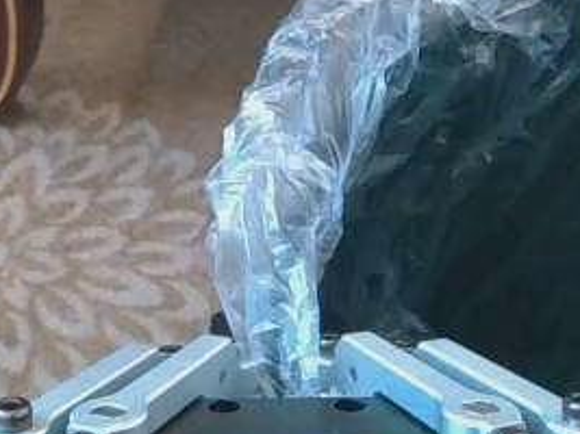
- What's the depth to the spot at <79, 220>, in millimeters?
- 724 mm.
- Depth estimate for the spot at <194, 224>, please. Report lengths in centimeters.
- 75.3 cm.
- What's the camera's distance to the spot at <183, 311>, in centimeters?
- 68.6 cm.
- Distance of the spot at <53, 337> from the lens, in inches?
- 25.1 in.
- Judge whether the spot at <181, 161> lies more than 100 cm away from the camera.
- No.
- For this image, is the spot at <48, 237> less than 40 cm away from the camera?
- No.
